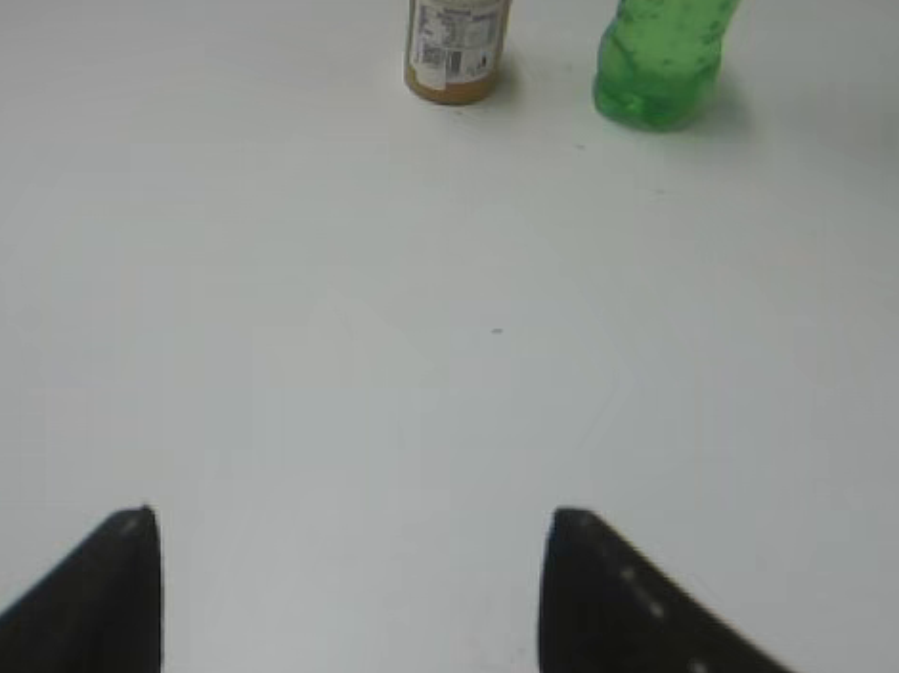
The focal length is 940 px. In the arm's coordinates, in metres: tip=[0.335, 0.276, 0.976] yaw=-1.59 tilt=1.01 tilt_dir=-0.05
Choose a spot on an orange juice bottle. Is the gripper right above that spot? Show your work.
Orange juice bottle: at (461, 4)
Spot straight below the gripper: below the picture
Gap right in the picture ≈ 0.067 m
Gap up in the picture ≈ 0.365 m
Picture right, in the arm's axes = (cos(yaw), sin(yaw)) = (cos(-1.59), sin(-1.59)) = (-0.019, -1.000)
Picture up, in the arm's axes = (-sin(yaw), cos(yaw)) = (1.000, -0.019)
Move = gap right × picture right + gap up × picture up = 0.067 × (-0.019, -1.000) + 0.365 × (1.000, -0.019) = (0.364, -0.074) m
New position = tip + move = (0.335, 0.276) + (0.364, -0.074) = (0.699, 0.202) m
Distance to move = √(0.364² + (-0.074)²) = 0.371 m
Lined up (within 0.02 m)? 0.371 ≥ 0.02, so no
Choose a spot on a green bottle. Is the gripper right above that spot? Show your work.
Green bottle: at (668, 16)
Spot straight below the gripper: below the picture
Gap right in the picture ≈ 0.163 m
Gap up in the picture ≈ 0.348 m
Picture right, in the arm's axes = (cos(yaw), sin(yaw)) = (cos(-1.59), sin(-1.59)) = (-0.019, -1.000)
Picture up, in the arm's axes = (-sin(yaw), cos(yaw)) = (1.000, -0.019)
Move = gap right × picture right + gap up × picture up = 0.163 × (-0.019, -1.000) + 0.348 × (1.000, -0.019) = (0.345, -0.170) m
New position = tip + move = (0.335, 0.276) + (0.345, -0.170) = (0.680, 0.106) m
Distance to move = √(0.345² + (-0.170)²) = 0.385 m
Lined up (within 0.02 m)? 0.385 ≥ 0.02, so no
